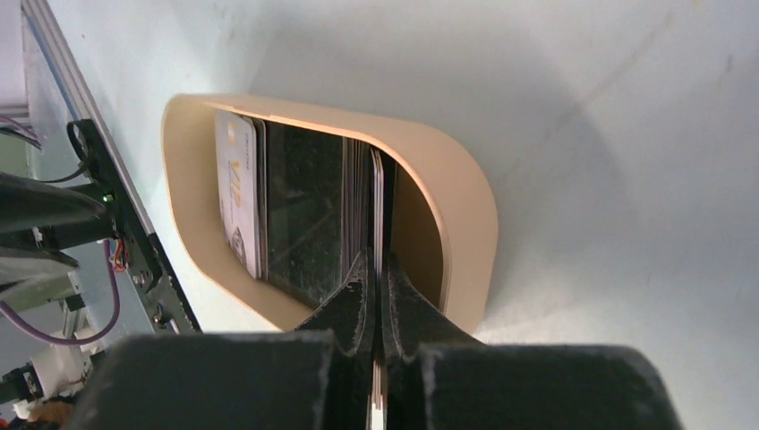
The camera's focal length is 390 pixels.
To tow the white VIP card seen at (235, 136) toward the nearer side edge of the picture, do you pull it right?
No
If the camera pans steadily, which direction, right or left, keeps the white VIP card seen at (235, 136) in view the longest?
Left
